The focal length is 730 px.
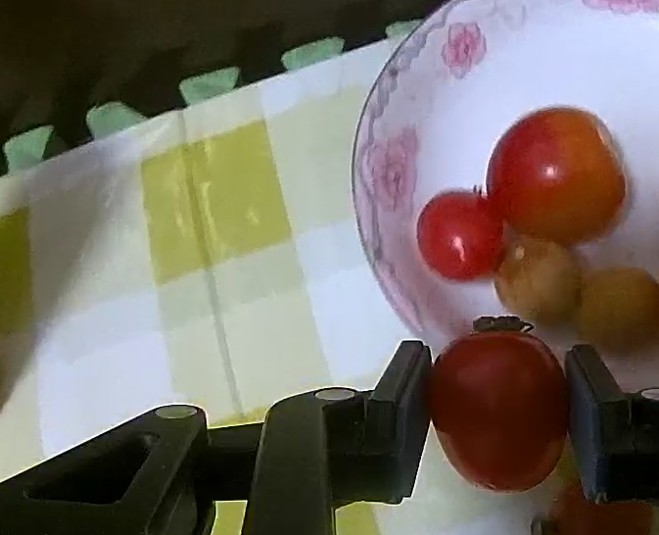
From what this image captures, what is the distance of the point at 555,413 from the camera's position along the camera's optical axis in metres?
0.14

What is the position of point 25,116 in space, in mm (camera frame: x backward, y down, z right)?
(-312, -64, -142)

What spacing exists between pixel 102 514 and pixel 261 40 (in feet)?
0.83

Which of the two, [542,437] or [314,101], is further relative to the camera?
[314,101]

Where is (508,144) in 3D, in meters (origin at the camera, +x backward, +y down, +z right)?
(-0.211, -0.037, 0.053)

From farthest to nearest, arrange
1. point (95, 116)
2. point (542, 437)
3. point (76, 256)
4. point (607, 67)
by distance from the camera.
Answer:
1. point (95, 116)
2. point (76, 256)
3. point (607, 67)
4. point (542, 437)

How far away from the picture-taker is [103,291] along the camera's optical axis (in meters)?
0.27

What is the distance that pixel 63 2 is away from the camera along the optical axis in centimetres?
26.6

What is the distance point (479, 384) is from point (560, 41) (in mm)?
170

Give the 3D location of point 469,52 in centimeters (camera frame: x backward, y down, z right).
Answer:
(-25.6, -7.8, 5.0)

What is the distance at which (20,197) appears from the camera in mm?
303

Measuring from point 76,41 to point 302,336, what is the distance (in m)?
0.15

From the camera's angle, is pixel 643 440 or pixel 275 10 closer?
pixel 643 440

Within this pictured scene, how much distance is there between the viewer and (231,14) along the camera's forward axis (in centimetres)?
28.4

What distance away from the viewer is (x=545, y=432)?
13.7 centimetres

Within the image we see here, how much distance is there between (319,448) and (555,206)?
0.14 meters

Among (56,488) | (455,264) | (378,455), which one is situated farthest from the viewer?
(455,264)

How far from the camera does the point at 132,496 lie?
8.1 cm

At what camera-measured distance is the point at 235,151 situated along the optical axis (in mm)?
285

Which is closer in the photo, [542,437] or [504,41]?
[542,437]

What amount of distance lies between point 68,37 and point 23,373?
5.25 inches

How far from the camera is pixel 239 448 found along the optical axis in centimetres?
10.3

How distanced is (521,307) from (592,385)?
3.38 inches
